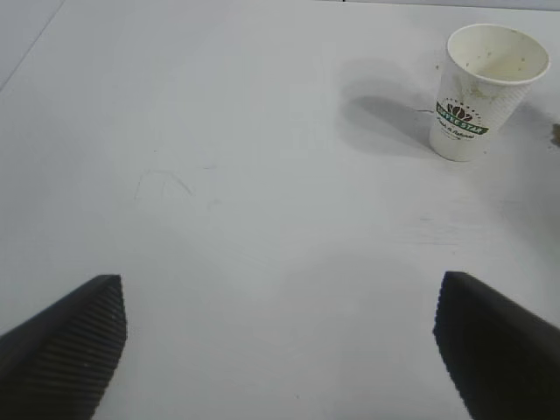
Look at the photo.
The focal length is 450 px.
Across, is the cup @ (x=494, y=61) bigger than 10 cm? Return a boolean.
false
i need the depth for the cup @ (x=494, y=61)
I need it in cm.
44.7 cm
